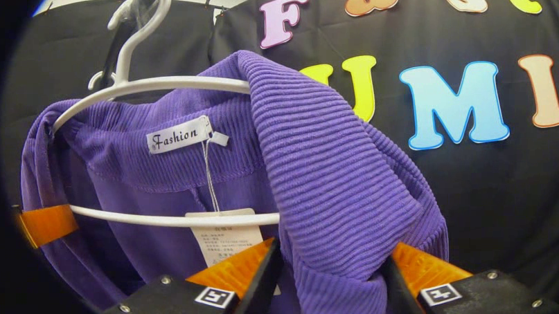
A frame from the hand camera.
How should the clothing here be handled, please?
Gently, without pulling its tag
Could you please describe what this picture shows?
A purple ribbed garment hangs on a white hanger in front of a black backdrop with colourful letters, with orange-tipped gripper fingers reaching in from below.
Depth to the garment seen at (326, 160), please. Answer in cm. Number only.
9.4
Find the depth of the paper tag seen at (226, 240). Answer in cm. Number only.
15.3
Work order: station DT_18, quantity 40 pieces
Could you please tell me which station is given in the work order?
DT_18
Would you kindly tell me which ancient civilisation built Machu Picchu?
The Inca
How far does point (386, 300) lie from the point of view of this shot in cm? Number only.
8.4
Range to point (246, 270) in cm? Number only.
9.8
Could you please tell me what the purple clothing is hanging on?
The purple clothing is hanging on a white hanger.
